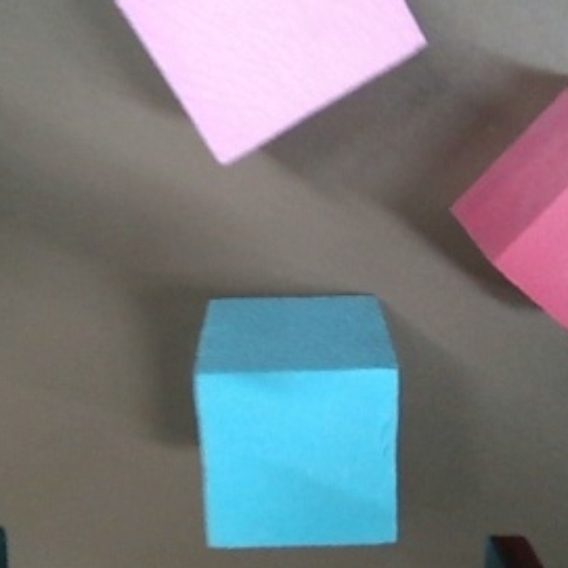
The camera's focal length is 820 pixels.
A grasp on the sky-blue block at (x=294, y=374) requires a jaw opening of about 5.7 centimetres.
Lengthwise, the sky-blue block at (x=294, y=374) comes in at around 8.0 centimetres.
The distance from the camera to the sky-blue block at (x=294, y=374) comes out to 22.9 centimetres.
